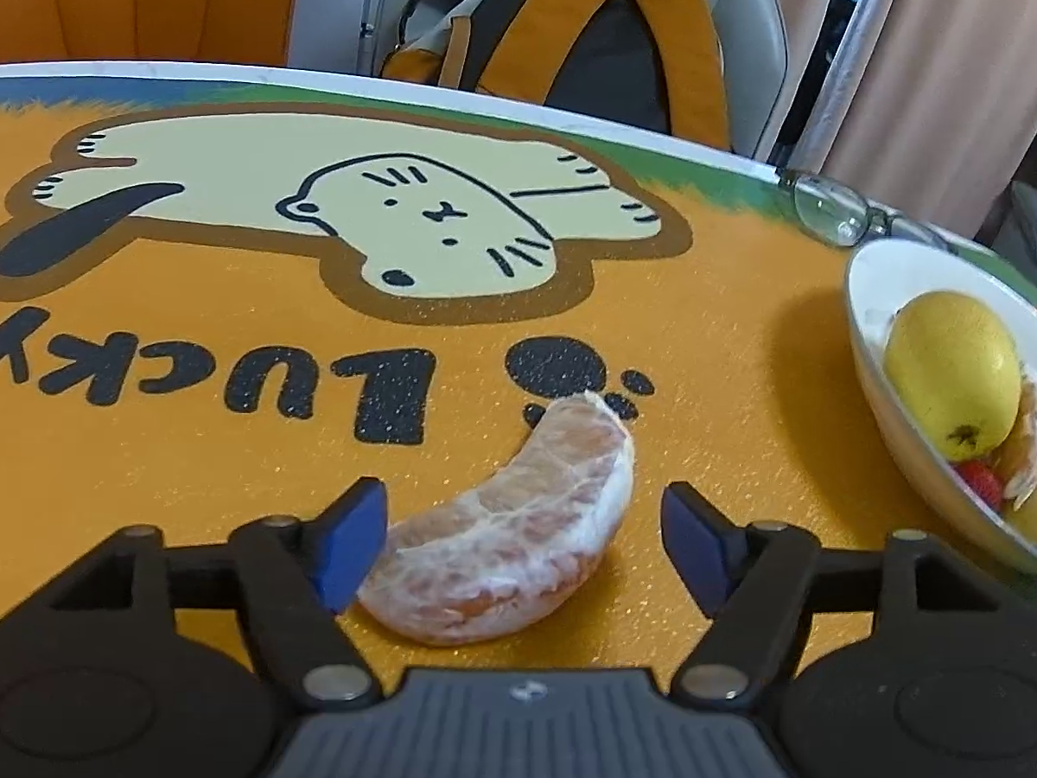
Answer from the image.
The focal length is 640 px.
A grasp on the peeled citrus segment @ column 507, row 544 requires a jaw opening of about 4cm.
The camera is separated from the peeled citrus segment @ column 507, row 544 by 14cm.
